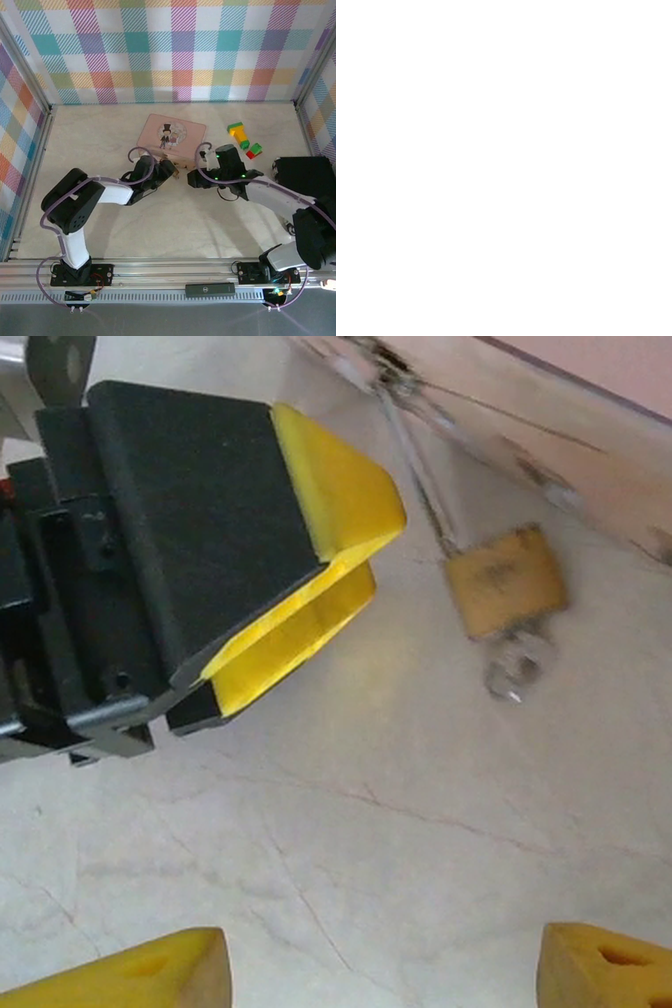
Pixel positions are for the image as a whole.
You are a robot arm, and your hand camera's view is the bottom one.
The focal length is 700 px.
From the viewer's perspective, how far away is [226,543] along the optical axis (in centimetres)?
13.6

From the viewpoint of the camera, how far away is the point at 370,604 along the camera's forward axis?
0.239 m

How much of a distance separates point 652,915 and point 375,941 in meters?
0.080

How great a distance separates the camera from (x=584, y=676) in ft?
0.626

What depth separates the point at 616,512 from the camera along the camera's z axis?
0.544 feet

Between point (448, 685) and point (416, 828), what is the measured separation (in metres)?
0.045

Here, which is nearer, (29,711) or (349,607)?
(29,711)

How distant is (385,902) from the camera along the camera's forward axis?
20.7 cm

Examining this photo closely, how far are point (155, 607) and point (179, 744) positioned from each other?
0.147 meters

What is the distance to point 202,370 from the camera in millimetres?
328

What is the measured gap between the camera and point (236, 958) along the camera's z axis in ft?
0.760

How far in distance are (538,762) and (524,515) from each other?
0.255ft

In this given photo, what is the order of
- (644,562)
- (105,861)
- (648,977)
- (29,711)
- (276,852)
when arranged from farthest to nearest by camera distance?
(105,861) > (276,852) > (644,562) > (29,711) > (648,977)

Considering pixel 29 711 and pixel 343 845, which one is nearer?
pixel 29 711

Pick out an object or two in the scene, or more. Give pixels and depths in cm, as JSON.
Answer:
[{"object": "key", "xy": [515, 664], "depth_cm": 20.3}]

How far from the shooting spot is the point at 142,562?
0.135m

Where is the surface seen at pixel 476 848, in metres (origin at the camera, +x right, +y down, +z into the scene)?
(0.040, 0.050, 0.195)

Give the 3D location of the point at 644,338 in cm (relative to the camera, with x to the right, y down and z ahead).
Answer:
(5.1, -5.5, 11.3)
